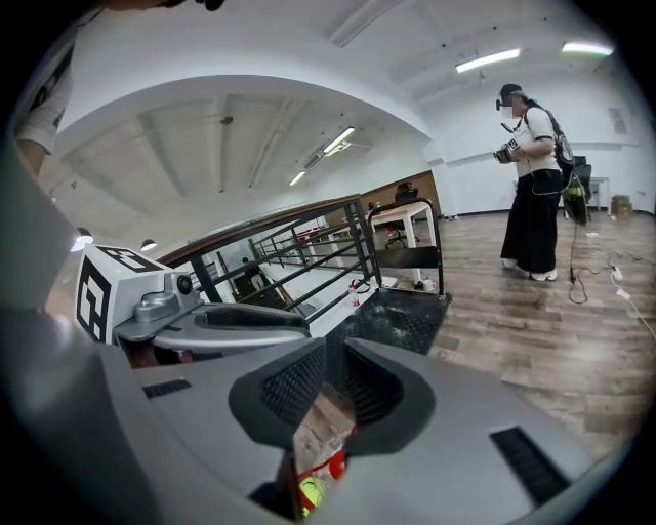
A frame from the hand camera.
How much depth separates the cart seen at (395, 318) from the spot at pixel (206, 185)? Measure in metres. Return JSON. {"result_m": 3.31}
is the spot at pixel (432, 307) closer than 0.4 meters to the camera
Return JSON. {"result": false}
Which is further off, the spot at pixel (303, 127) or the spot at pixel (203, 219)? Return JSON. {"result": "spot at pixel (203, 219)"}
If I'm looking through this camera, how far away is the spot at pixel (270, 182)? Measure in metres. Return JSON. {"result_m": 5.91}
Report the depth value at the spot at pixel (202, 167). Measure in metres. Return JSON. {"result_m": 3.17}
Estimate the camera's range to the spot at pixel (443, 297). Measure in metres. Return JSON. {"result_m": 0.85}
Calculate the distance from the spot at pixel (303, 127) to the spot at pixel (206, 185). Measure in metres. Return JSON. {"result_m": 3.88}
